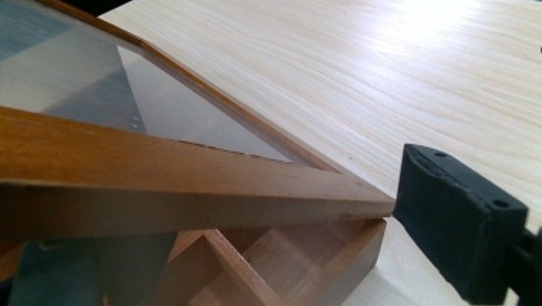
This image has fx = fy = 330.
For this image, is the surface at (201, 283) less than 11 centimetres away from the camera?
No
For this image, is the surface at (457, 77) less than 20 centimetres away from the camera?
No
For this image, is the surface at (186, 28) less than 60 centimetres away from the camera?
Yes
For this image, is the surface at (483, 195) less than 9 centimetres away from the camera?
Yes
For this image, is the surface at (444, 228) less than 5 centimetres away from the camera?
No
For this image, is the surface at (336, 124) less than 70 centimetres away from the camera?
Yes
Please tell me the depth of the surface at (473, 271) as seen from the camera.
Estimated at 7.3 centimetres.
Find the distance between the surface at (201, 283) and the surface at (186, 28).
roughly 36.2 centimetres
